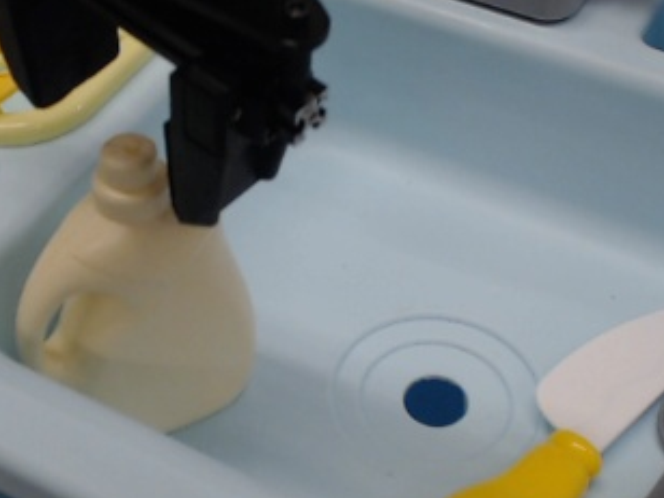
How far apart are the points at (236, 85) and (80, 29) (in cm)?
7.4
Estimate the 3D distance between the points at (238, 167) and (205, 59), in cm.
4.1
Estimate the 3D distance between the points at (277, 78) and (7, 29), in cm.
7.7
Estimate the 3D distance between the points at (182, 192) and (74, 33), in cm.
5.4
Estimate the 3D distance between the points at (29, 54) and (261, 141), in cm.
5.9
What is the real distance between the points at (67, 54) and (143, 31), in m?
0.05
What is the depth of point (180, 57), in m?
0.27
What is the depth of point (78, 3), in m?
0.30
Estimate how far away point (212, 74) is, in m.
0.25
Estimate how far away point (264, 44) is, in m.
0.25
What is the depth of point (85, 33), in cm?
31.3
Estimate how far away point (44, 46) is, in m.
0.30
